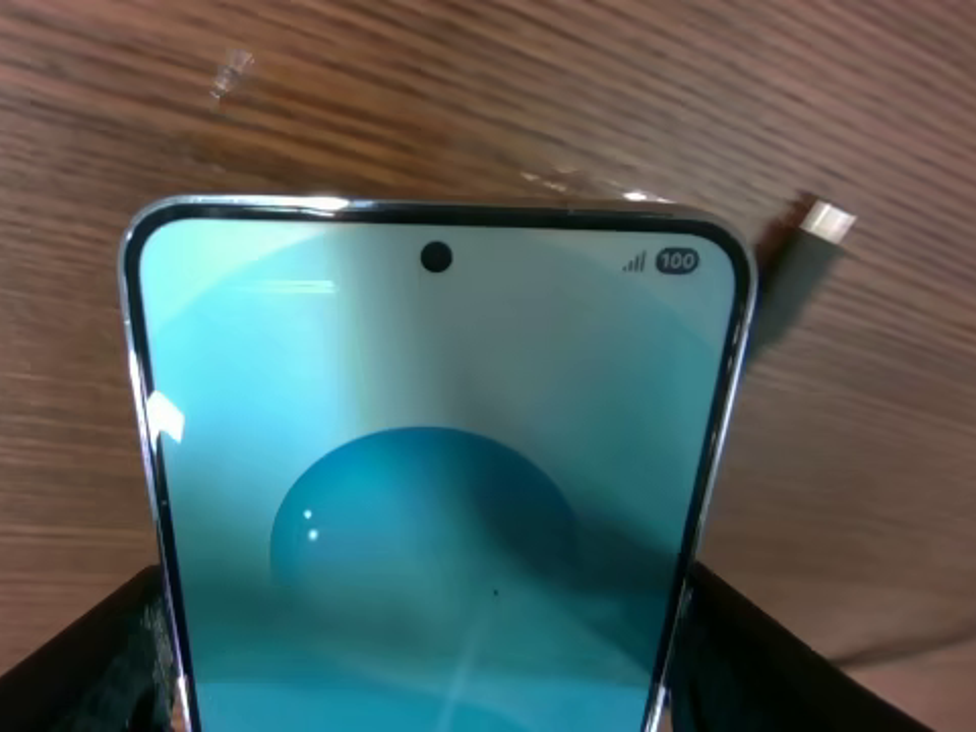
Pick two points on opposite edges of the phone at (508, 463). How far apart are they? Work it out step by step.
Real size ≈ 7.8 cm
Endpoints: (145, 463), (714, 463)
Apparent size = 714 − 145 = 569 px
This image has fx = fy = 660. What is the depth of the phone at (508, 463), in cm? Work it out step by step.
Depth = focal length × real size ÷ apparent size = 660 × 7.8 ÷ 569 = 9.0 cm
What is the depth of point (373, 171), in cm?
10.8
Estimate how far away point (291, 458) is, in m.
0.091
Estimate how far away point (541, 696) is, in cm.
10.4
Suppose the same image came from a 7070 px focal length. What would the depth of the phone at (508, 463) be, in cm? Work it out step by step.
Depth = focal length × real size ÷ apparent size = 7070 × 7.8 ÷ 569 = 96.9 cm
